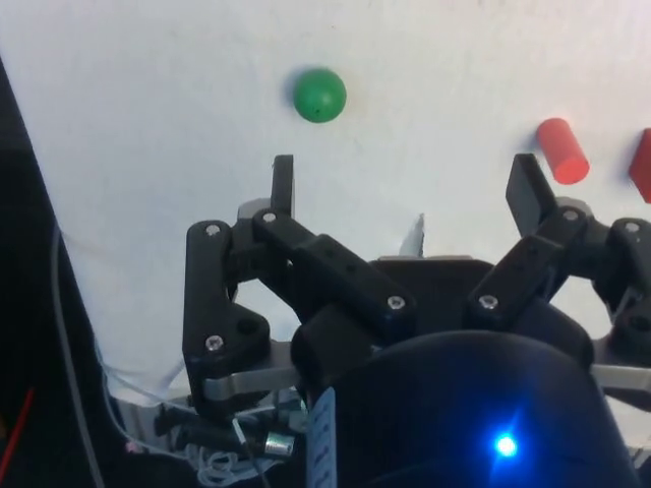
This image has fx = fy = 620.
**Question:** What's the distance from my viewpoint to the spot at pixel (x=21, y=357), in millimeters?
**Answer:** 1204 millimeters

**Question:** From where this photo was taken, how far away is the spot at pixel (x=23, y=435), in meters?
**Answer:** 1.095 meters

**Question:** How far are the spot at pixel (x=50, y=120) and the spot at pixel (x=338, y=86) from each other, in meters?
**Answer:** 0.264 meters

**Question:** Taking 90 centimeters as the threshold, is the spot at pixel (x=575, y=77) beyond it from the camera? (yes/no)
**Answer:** no

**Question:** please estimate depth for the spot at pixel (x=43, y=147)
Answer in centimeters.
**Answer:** 57.9 centimeters

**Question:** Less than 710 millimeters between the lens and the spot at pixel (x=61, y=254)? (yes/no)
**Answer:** no

